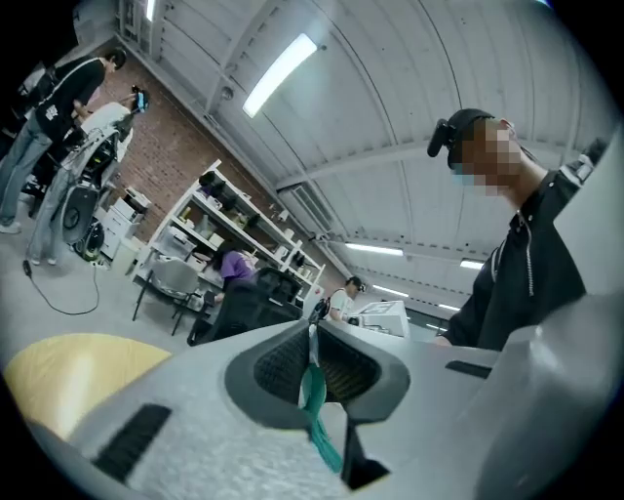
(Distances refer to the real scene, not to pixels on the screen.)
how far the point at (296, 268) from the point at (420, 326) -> 5.1m
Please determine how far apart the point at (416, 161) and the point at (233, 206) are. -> 2.5m
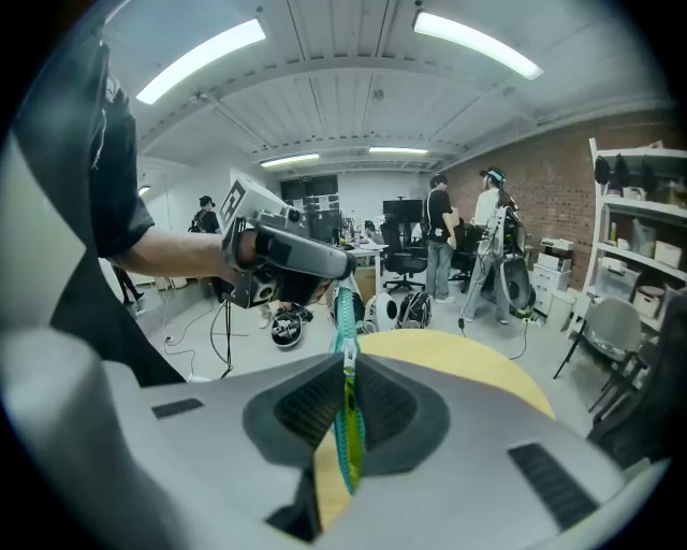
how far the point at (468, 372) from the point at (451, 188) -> 4.9m
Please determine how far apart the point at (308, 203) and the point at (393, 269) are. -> 3.9m
